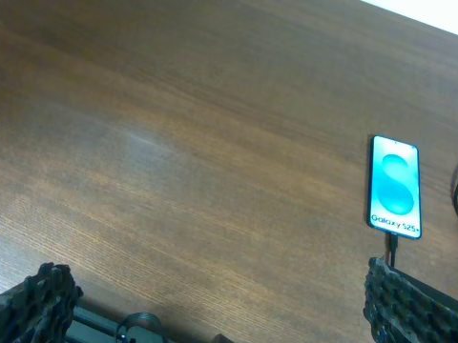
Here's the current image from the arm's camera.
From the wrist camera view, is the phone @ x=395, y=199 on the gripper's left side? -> No.
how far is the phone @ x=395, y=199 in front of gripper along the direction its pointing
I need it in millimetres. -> 314 millimetres.
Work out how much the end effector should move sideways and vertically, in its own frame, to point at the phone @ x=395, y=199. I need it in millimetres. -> Right by 250 millimetres; down by 160 millimetres.
